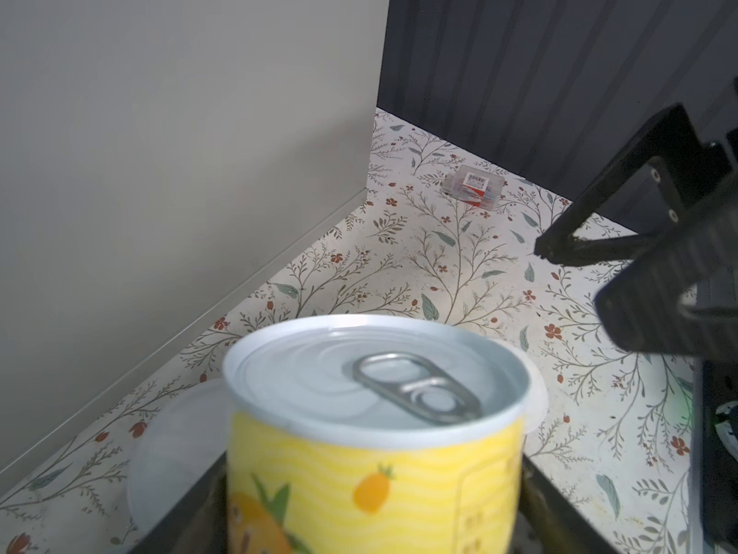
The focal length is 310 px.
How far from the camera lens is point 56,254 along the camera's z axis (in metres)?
0.16

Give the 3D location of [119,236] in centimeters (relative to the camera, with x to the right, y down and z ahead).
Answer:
(-14.9, -2.3, 18.6)

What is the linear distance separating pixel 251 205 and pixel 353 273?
5.25 inches

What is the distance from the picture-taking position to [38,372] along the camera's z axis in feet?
0.61

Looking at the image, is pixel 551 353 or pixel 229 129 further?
pixel 551 353

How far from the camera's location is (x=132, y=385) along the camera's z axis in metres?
0.25

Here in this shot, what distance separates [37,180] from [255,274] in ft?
0.58

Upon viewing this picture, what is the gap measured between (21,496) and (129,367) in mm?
91

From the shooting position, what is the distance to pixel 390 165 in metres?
0.50

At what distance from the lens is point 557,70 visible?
467mm

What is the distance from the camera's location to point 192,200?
8.40 inches

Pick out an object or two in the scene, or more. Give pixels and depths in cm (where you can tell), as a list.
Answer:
- yellow pineapple can (376, 432)
- red label (475, 188): 43.7 cm

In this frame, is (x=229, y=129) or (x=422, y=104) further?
(x=422, y=104)

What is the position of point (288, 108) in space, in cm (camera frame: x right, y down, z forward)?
(-6.3, -12.2, 24.1)

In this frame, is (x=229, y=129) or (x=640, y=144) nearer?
(x=640, y=144)

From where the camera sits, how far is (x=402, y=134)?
55.8 cm

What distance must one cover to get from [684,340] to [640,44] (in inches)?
20.68

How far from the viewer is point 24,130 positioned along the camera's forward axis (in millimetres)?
132
